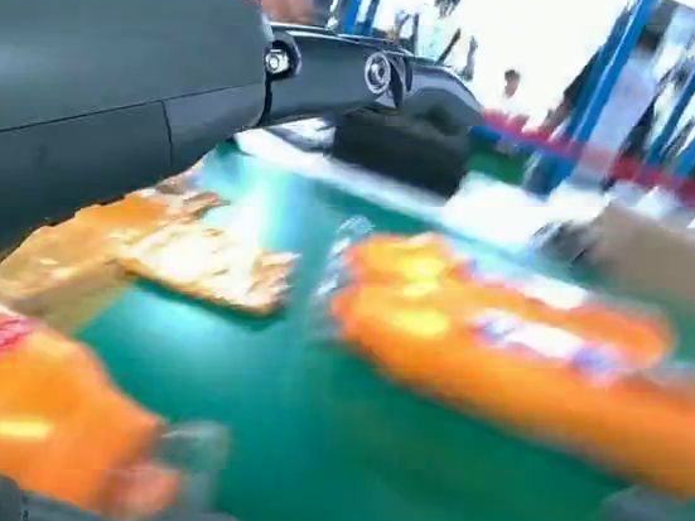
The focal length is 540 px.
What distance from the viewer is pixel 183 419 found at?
0.300 meters

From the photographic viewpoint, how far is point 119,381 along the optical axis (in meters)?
0.308

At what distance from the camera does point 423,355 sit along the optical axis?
0.361 m

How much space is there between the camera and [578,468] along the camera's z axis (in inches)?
15.05

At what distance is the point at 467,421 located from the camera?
1.283 feet

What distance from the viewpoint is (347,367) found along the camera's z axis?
0.404m

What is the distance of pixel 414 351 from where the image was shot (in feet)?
1.189

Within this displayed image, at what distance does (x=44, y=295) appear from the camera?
349 mm

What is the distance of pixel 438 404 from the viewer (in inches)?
15.70
